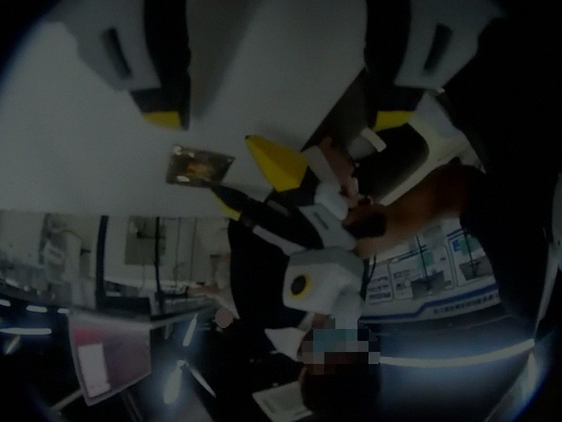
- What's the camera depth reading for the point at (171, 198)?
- Approximately 229 mm
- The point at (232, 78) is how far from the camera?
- Approximately 104 mm
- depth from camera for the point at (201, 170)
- Approximately 191 mm
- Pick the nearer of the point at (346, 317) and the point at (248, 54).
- The point at (248, 54)
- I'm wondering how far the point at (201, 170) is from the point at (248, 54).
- Approximately 132 mm
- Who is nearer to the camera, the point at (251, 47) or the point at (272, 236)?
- The point at (251, 47)
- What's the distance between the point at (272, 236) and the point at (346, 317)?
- Approximately 121 mm
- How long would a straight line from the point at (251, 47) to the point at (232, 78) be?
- Approximately 26 mm
